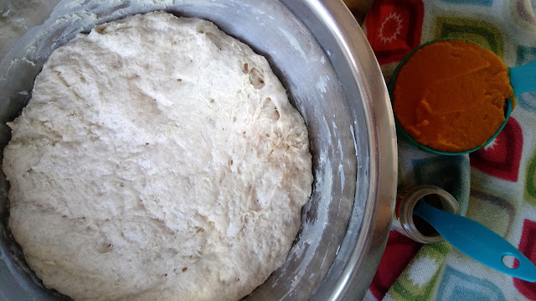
Input: Let's figure out how wide the teal measuring cup is. Reply in plain English.
Output: About 75mm.
Input: Estimate the orange pumpkin puree's real width, not how big it looks in the image. Reply in plain English.
Output: Best guess: 82mm.
Input: What distance is the orange pumpkin puree from the camera at? Reply in plain English.
Output: Its depth is about 375mm.
Input: Q: distance between the teal measuring cup at (517,83) and the orange pumpkin puree at (451,95)? Reply in plain English.
Output: About 44mm, straight-line.
